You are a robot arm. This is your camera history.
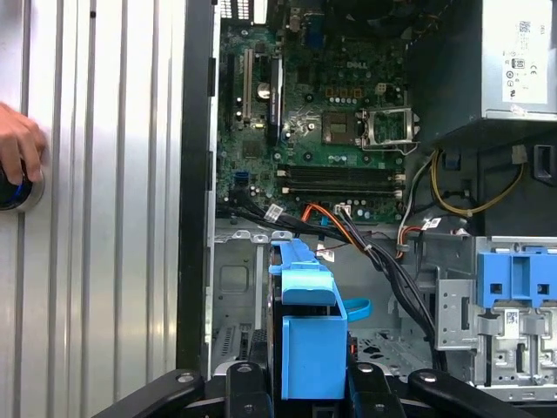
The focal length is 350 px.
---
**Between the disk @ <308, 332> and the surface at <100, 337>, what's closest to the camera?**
The disk @ <308, 332>.

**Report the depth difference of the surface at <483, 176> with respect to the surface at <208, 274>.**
Around 17.9 cm.

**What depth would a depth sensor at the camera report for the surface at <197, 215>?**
Around 26.8 cm.

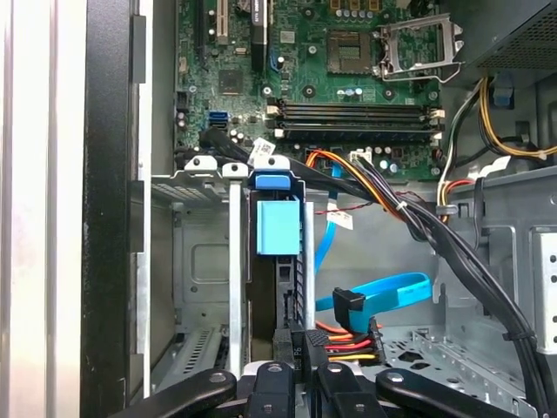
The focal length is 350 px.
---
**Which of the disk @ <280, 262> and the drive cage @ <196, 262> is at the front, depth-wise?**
The disk.

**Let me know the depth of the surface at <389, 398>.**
Around 10.1 cm.

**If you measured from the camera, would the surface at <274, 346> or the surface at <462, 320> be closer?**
The surface at <274, 346>.

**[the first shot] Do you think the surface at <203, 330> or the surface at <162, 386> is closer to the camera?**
The surface at <162, 386>.

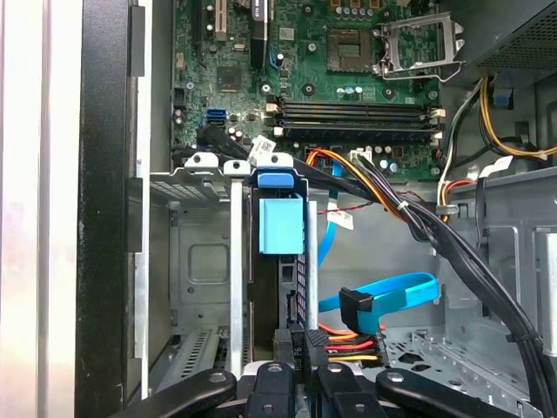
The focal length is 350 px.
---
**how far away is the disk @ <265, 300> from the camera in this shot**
Around 16.6 cm.

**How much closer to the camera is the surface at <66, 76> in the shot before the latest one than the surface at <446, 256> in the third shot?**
7.9 cm.

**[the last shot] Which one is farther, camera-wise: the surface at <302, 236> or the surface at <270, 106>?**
The surface at <270, 106>.

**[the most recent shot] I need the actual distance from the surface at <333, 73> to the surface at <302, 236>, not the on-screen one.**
Around 20.8 cm.

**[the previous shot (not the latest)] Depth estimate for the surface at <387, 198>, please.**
Around 25.9 cm.

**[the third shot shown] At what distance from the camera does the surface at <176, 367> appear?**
Around 21.5 cm.

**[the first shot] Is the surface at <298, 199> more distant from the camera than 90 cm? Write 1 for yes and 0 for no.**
0

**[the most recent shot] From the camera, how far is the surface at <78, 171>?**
Around 13.9 cm.

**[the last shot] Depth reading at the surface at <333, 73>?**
Around 31.4 cm.

